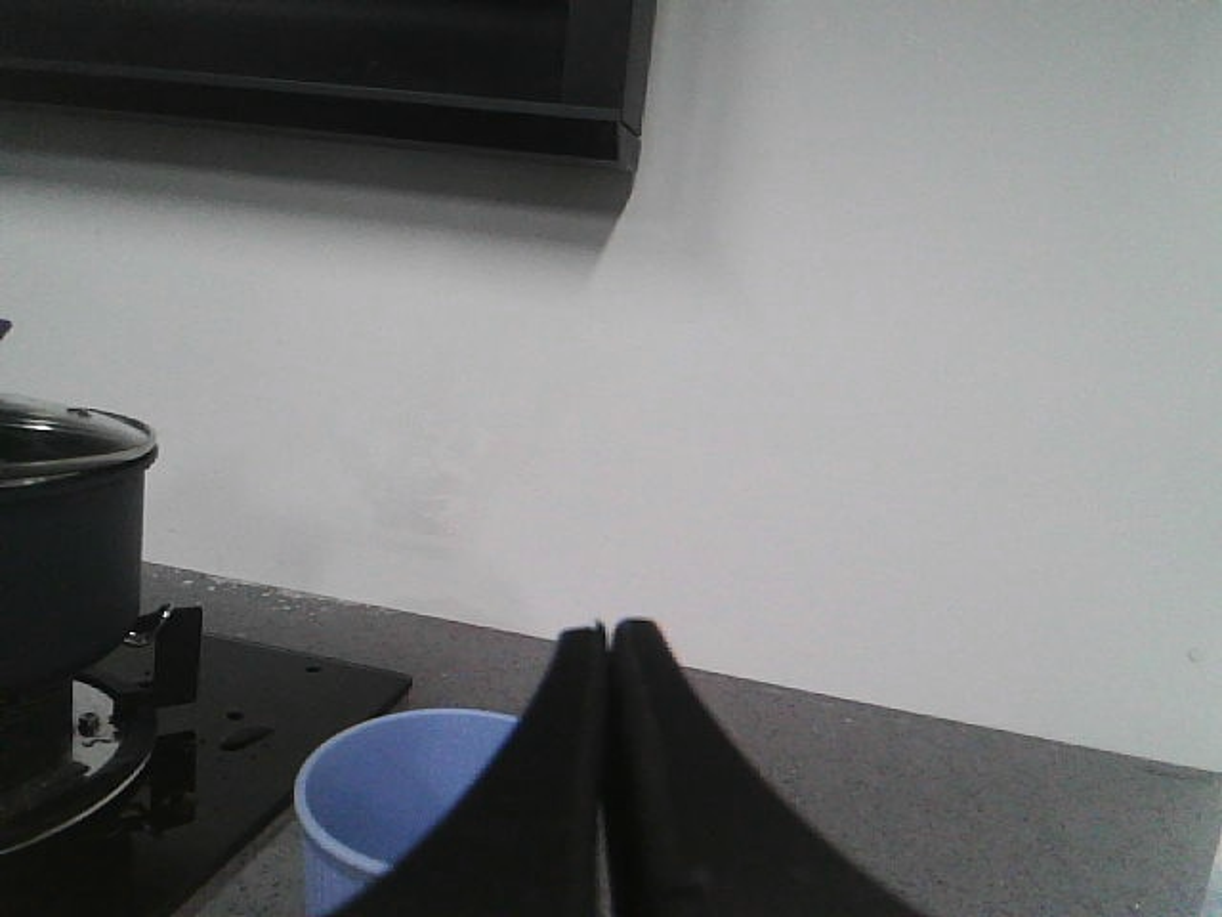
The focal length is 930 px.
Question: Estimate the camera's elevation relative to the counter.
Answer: 26.1 cm

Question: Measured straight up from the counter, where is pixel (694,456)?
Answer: 13.4 cm

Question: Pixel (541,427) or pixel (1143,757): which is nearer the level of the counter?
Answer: pixel (1143,757)

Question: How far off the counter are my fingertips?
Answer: 20.5 cm

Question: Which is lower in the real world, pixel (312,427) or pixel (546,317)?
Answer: pixel (312,427)

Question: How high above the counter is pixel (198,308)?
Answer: 17.8 cm

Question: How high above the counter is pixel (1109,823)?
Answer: 0.0 cm

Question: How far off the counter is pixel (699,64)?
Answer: 35.8 cm

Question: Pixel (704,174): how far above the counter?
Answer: 29.9 cm

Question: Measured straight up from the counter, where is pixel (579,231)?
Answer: 25.9 cm

